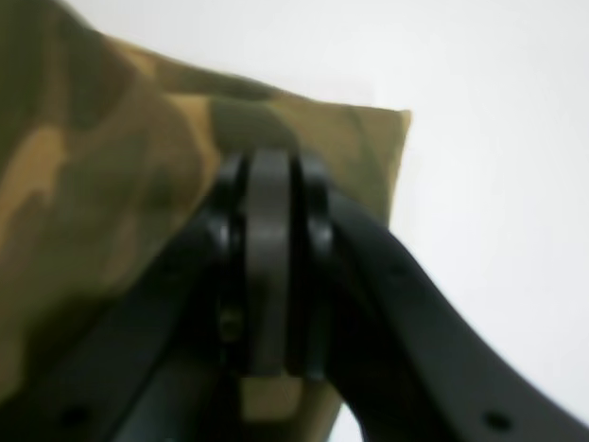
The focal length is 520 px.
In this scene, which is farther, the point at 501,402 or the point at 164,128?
the point at 164,128

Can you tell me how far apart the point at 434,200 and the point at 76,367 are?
108 mm

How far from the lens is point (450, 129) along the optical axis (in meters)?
0.147

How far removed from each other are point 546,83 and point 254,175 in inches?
3.85

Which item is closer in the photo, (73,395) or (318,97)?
(73,395)

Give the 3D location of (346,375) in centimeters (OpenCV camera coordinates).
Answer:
(0.9, 2.6, 8.8)

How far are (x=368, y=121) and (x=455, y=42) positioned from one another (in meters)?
0.034

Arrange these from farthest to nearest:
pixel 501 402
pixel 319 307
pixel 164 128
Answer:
pixel 164 128
pixel 319 307
pixel 501 402

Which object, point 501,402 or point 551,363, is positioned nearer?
point 501,402

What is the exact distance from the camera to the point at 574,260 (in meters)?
0.148

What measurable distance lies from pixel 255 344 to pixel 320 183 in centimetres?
3.3

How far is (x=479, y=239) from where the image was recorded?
0.146m

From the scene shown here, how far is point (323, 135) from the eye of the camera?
5.45 inches

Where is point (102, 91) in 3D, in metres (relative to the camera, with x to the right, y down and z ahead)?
(-0.047, -0.032, 0.127)

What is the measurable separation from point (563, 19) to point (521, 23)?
1.2 cm

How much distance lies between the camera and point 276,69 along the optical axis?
0.467ft

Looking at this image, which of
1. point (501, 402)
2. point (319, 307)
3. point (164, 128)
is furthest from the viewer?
point (164, 128)

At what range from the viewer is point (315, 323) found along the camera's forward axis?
0.305 feet

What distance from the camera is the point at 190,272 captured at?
8.1 centimetres

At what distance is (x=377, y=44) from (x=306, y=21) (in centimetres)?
2.1

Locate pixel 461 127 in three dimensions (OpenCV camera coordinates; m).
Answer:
(0.047, -0.026, 0.147)

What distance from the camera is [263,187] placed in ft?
0.321

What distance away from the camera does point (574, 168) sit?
150 mm
